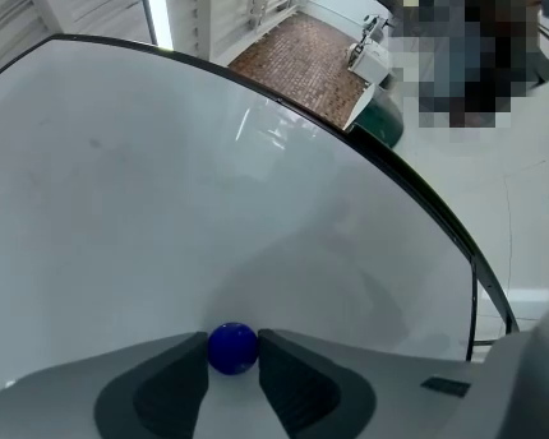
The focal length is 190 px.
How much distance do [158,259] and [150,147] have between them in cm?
11.5

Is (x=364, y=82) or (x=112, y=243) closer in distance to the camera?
(x=112, y=243)

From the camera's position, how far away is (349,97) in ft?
11.267

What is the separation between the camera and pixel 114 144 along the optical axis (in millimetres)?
147

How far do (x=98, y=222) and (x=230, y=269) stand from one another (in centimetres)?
11.9

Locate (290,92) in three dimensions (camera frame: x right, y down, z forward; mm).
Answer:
(332, -2134, 2986)

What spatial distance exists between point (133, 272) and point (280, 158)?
0.183 m

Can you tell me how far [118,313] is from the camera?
0.102 m

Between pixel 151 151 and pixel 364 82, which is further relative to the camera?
pixel 364 82

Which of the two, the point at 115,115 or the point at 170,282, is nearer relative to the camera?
the point at 170,282

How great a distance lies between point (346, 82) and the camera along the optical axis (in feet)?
11.731

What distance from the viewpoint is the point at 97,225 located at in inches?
4.60

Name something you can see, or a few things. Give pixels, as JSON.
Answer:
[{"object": "magnet", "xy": [233, 349]}]

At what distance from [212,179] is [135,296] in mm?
121

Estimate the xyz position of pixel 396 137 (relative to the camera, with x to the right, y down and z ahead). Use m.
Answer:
(1.812, -1.200, 2.592)

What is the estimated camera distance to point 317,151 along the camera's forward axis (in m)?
0.230

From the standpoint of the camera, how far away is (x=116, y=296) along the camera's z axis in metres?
0.106

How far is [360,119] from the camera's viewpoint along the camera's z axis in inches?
99.47
